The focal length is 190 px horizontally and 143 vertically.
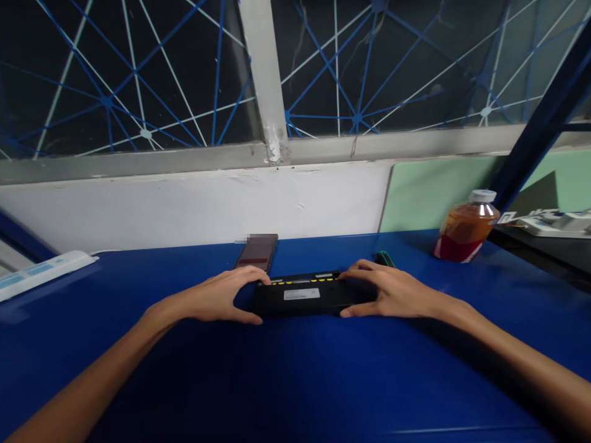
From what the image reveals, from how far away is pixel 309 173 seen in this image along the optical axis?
1.322ft

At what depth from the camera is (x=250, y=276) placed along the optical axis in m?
0.289

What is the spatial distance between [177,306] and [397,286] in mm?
271

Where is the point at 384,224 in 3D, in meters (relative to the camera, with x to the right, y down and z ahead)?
(0.235, 0.010, 0.496)

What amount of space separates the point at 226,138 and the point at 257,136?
0.069 metres

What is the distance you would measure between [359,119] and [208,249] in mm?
538

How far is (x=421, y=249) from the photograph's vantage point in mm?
448

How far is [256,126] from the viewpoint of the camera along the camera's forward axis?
0.408m

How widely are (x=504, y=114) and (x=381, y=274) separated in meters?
0.600

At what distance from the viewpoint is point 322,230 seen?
0.505 metres

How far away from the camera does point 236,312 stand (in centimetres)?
25.7

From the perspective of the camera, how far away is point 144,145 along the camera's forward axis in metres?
0.431

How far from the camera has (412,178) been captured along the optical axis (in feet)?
1.334

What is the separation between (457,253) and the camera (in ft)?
1.167

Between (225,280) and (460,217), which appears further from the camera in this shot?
(460,217)

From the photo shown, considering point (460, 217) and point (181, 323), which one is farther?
point (460, 217)

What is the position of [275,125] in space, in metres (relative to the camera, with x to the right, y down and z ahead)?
(-0.043, -0.269, 0.393)

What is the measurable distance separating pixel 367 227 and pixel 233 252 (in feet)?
1.140

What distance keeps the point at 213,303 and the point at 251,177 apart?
304 mm

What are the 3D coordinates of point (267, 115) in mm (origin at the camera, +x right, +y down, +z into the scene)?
(-58, -289, 382)
